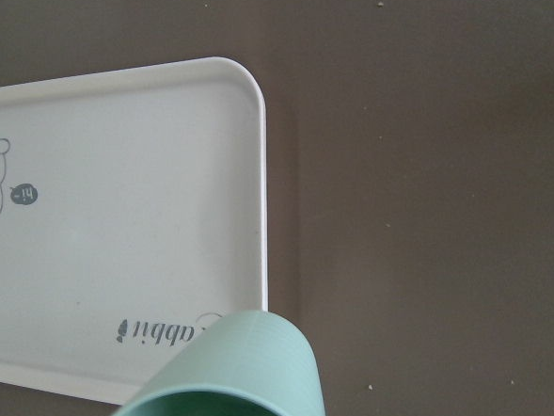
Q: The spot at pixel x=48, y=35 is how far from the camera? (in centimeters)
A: 32.9 centimeters.
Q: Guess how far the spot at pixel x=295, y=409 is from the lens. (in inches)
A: 4.7 inches.
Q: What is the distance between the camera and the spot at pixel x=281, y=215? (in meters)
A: 0.263 meters.
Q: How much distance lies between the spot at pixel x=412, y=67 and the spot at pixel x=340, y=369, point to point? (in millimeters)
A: 175 millimeters.
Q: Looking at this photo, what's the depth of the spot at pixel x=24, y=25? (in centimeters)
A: 33.7 centimeters.
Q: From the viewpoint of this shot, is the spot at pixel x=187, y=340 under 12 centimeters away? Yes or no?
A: No.
